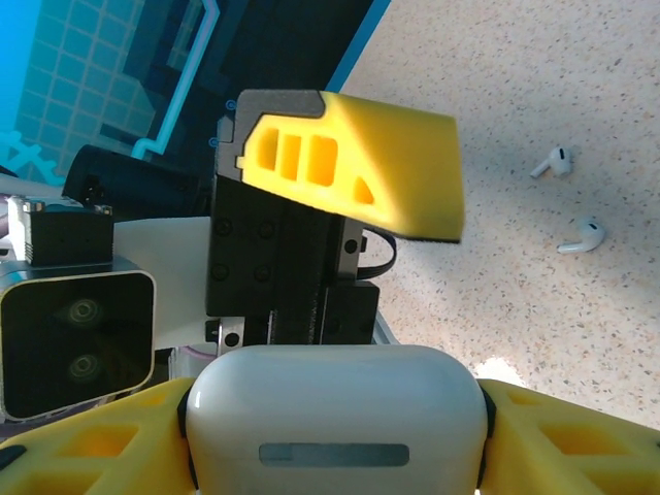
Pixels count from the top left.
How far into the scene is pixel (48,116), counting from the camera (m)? Approximately 0.614 m.
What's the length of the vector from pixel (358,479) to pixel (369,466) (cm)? Approximately 0.3 cm.
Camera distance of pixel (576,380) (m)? Approximately 0.267 m.
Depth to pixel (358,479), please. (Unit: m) Approximately 0.070 m.
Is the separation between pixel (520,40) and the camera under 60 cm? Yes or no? Yes.
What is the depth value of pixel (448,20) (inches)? Approximately 18.7 in.
